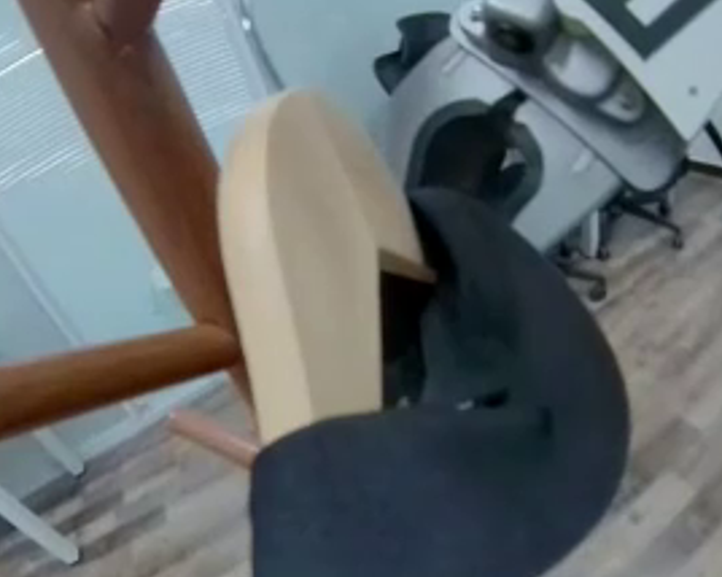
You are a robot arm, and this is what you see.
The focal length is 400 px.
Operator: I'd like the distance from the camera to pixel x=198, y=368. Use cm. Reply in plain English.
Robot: Measured from the camera, pixel x=198, y=368 is 13 cm away.
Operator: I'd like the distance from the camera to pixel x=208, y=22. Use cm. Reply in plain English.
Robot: Measured from the camera, pixel x=208, y=22 is 137 cm away.
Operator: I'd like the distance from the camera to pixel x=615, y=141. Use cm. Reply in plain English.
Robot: Measured from the camera, pixel x=615, y=141 is 15 cm away.
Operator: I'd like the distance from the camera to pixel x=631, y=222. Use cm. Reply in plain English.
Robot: Measured from the camera, pixel x=631, y=222 is 209 cm away.
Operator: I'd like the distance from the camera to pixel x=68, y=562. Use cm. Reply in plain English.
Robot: Measured from the camera, pixel x=68, y=562 is 102 cm away.
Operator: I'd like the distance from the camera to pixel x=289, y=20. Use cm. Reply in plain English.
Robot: Measured from the camera, pixel x=289, y=20 is 149 cm away.
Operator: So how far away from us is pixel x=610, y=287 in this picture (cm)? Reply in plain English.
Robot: From the lens, pixel x=610, y=287 is about 167 cm away.
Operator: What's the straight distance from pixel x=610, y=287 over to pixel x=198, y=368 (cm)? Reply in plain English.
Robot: The vector from pixel x=610, y=287 to pixel x=198, y=368 has a length of 191 cm.
